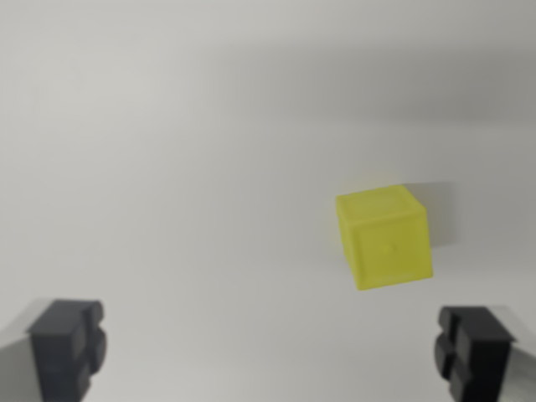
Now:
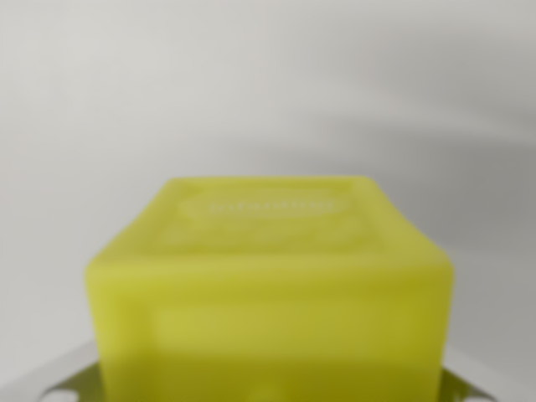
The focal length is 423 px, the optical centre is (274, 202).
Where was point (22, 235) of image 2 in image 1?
[177, 318]
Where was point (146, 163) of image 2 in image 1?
[269, 245]
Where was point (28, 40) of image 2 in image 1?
[161, 172]
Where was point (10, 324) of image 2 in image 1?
[177, 386]
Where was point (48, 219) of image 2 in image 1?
[197, 302]
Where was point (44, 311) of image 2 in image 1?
[203, 371]
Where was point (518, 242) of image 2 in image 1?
out of view
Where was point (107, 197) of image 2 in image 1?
[241, 276]
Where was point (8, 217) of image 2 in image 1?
[165, 306]
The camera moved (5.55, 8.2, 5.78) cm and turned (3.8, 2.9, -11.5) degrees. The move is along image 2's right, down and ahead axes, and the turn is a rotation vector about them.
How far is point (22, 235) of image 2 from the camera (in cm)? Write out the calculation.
Match in image 1: (177, 318)
Lens distortion: small
With the camera's turn undone = (177, 318) rotated by (-3.8, -2.9, 11.5) degrees = (127, 326)
Disparity in x = 127 − 22 = 105 px
Pixels from centre = 127 − 274 = -147 px
Depth = (focal length × move right − pixels from centre × move ahead) / disparity = (423 × 5.55 − (-147) × 5.78) / 105 = (2347.65 − (-849.66)) / 105 = 3197.31 / 105 = 30.5 cm
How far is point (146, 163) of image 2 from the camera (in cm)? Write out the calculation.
Match in image 1: (269, 245)
Lens distortion: small
With the camera's turn undone = (269, 245) rotated by (-3.8, -2.9, 11.5) degrees = (236, 269)
Disparity in y = 269 − 163 = 106 px
Pixels from centre = 269 − 202 = 67 px
Depth = (focal length × move down − pixels from centre × move ahead) / disparity = (423 × 8.2 − 67 × 5.78) / 106 = (3468.6 − 387.26) / 106 = 3081.34 / 106 = 29.1 cm
